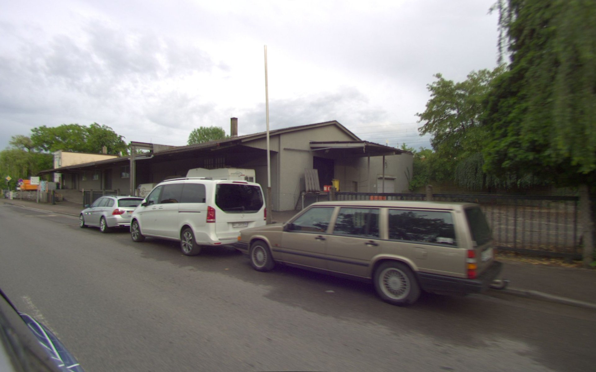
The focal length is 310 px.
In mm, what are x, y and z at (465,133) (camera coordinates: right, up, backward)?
(18269, 5326, -32959)

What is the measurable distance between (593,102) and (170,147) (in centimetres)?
2234

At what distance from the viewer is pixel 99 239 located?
1028 cm

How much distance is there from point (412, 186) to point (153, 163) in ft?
95.0

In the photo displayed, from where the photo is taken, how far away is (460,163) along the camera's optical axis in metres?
30.3

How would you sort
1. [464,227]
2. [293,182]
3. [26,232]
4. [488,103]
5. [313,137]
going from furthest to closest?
[313,137] > [293,182] > [26,232] > [488,103] > [464,227]

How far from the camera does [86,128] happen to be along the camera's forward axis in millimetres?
61262

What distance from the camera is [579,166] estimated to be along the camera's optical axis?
19.7ft

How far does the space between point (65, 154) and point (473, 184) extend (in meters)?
62.3

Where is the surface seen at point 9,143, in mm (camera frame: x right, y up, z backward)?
(-59748, 8424, -65073)

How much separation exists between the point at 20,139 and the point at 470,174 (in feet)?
270

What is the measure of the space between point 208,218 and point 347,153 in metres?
20.7

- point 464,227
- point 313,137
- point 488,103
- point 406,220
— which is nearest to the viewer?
point 464,227

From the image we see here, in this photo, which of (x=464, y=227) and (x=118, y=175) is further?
(x=118, y=175)

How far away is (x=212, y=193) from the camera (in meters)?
7.12

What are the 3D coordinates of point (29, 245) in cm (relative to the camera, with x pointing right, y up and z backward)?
(-756, -168, -889)

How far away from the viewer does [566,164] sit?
229 inches

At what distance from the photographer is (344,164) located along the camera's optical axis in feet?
85.6

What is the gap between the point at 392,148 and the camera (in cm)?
2250

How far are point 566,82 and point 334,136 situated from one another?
67.0 feet

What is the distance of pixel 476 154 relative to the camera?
96.5 ft

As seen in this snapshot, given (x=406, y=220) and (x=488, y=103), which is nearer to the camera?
(x=406, y=220)

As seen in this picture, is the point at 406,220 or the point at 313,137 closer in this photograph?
the point at 406,220
